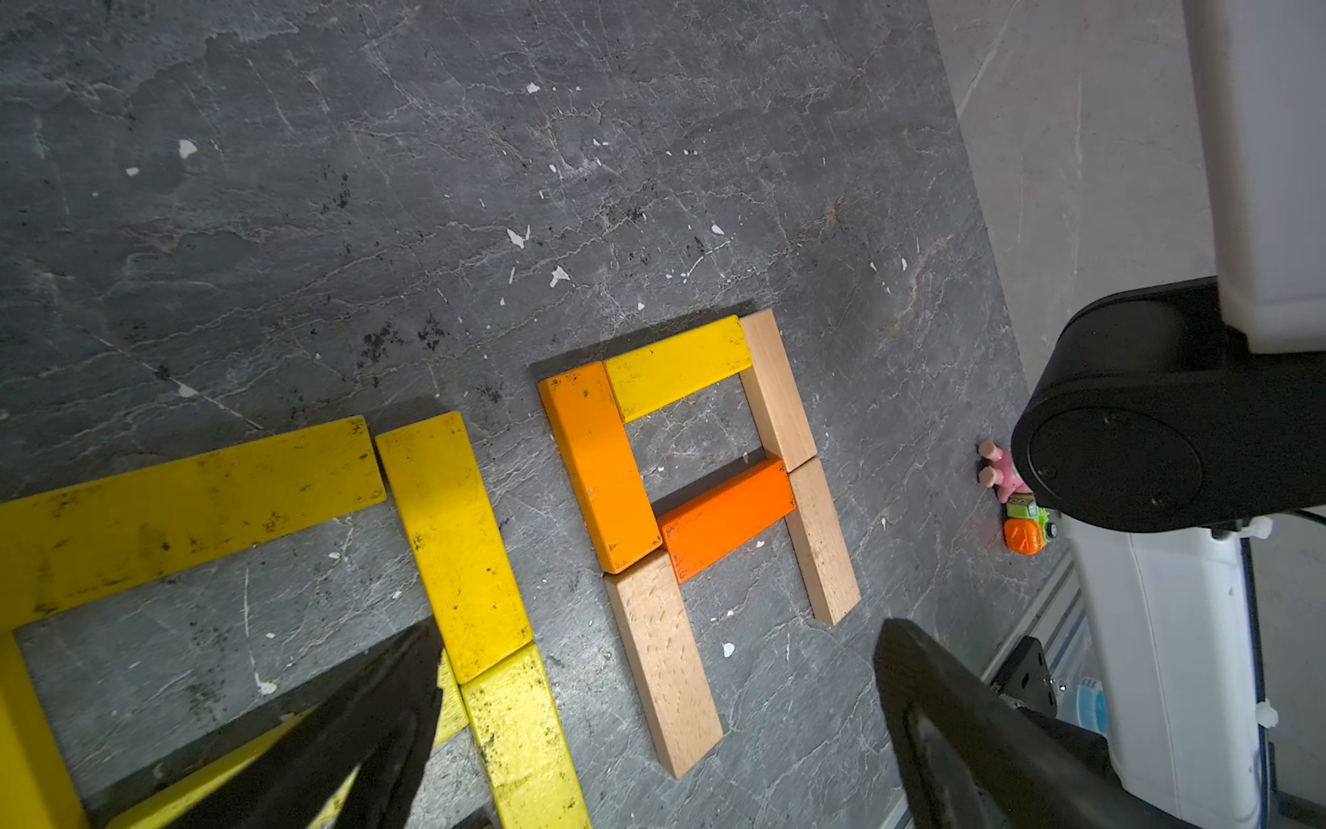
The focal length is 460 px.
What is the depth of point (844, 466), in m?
0.32
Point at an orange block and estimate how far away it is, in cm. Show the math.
Location: (706, 528)
Edges: (712, 489), (742, 543)
Size in pixels = sqrt((742 - 712)^2 + (543 - 489)^2) = 62 px
True size ≈ 3.2 cm
Distance = focal length * true size / size in pixels = 460 * 3.2 / 62 = 23.7 cm
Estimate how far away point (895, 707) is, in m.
0.09
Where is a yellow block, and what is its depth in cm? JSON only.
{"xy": [660, 372], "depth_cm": 23.2}
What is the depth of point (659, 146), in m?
0.27
